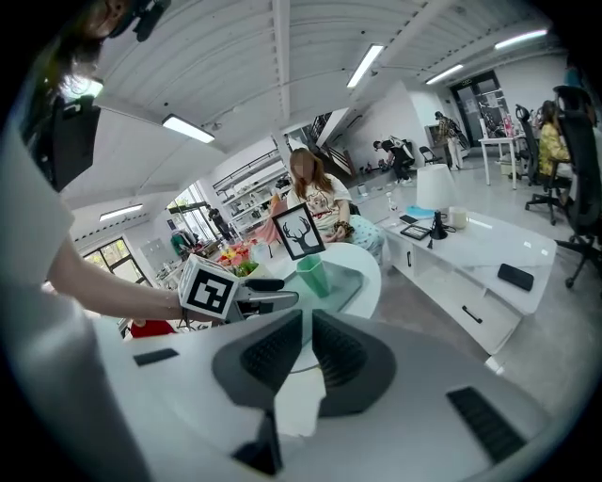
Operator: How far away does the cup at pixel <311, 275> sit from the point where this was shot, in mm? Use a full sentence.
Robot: The cup at pixel <311, 275> is at a depth of 304 mm.
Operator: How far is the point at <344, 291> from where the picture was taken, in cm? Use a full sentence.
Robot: Along the camera's viewing axis, the point at <344, 291> is 31.8 cm out.
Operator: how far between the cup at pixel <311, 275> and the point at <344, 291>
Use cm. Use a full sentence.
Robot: Measured point to point, the cup at pixel <311, 275> and the point at <344, 291> are 9.1 cm apart.
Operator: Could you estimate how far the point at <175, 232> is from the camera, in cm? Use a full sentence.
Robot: From the lens, the point at <175, 232> is about 361.5 cm away.
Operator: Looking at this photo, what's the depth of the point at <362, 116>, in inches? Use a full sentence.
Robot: In camera coordinates, the point at <362, 116> has a depth of 153.9 in.
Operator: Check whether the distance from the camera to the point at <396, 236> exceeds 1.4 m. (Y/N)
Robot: N
